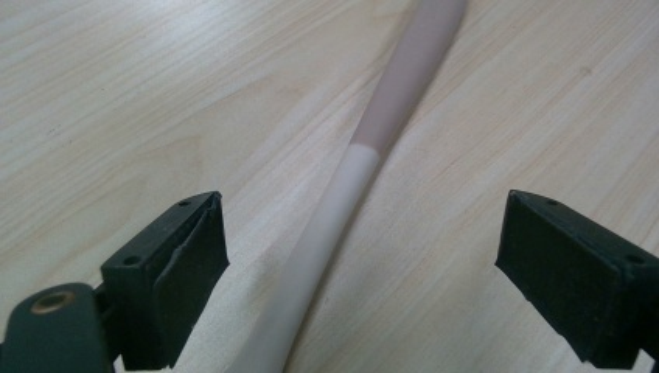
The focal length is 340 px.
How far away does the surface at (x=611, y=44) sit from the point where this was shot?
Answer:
18.0 cm
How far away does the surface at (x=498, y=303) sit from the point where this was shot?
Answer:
13.3 cm
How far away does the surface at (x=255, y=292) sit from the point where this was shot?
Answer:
13.4 cm
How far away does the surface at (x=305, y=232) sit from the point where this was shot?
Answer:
14.0 cm
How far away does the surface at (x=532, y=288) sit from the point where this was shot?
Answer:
8.2 cm
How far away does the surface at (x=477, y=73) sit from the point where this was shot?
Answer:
17.2 cm
